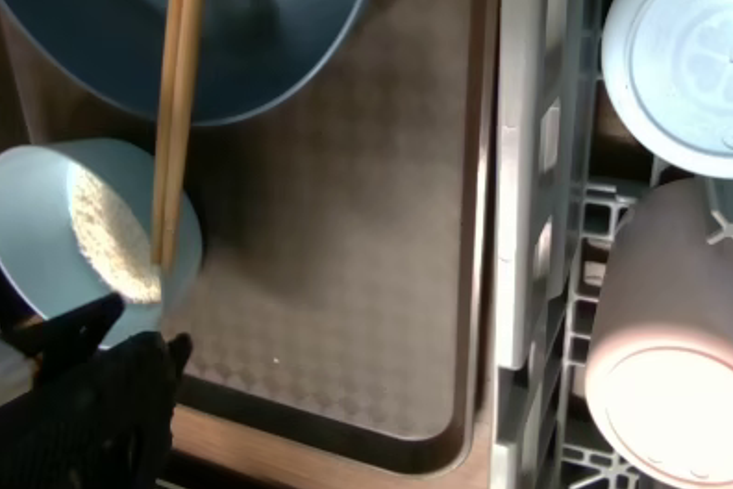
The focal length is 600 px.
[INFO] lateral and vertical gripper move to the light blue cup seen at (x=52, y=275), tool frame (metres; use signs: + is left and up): (0.235, -0.135)
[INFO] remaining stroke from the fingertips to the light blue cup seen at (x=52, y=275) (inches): 8.5
